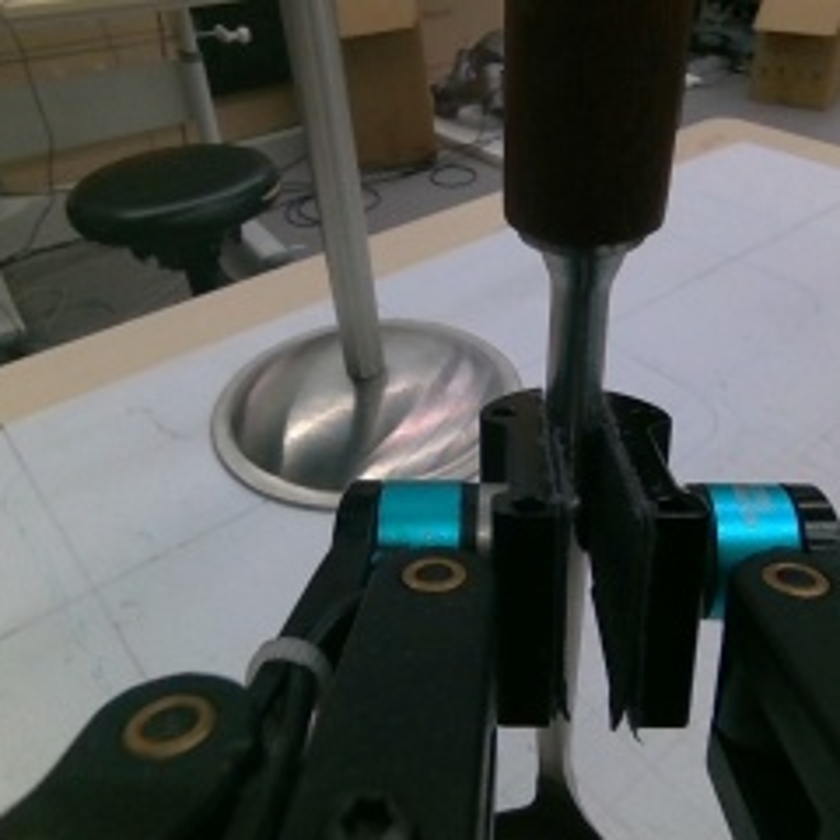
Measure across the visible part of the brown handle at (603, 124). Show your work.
Real size ≈ 2.0 cm
Endpoints: (505, 124), (677, 124)
Size in the image = 677 - 505 = 172 px
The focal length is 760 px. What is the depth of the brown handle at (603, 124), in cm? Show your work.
Distance = focal length * real size / size in the image = 760 * 2.0 / 172 = 8.8 cm
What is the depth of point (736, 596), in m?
0.070
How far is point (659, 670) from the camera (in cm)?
7.8
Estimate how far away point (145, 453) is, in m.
0.345
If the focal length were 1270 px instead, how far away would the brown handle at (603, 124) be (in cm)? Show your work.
Distance = focal length * real size / size in the image = 1270 * 2.0 / 172 = 14.8 cm
